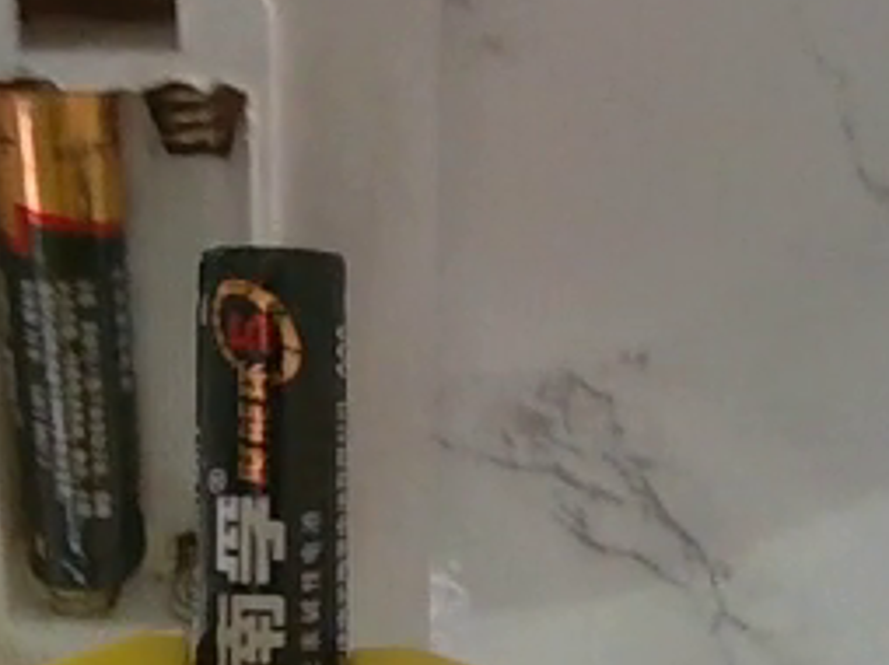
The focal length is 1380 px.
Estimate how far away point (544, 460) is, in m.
0.13
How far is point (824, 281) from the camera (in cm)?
12.0
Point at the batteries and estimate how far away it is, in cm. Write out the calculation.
Position in the image: (68, 379)
Endpoints: (5, 353), (134, 344)
Span in pixels = √((134 − 5)² + (353 − 344)²) = 129 px
Physical span ≈ 1.0 cm
Depth = focal length × physical span ÷ span in pixels = 1380 × 1.0 ÷ 129 = 10.7 cm
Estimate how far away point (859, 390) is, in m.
0.12
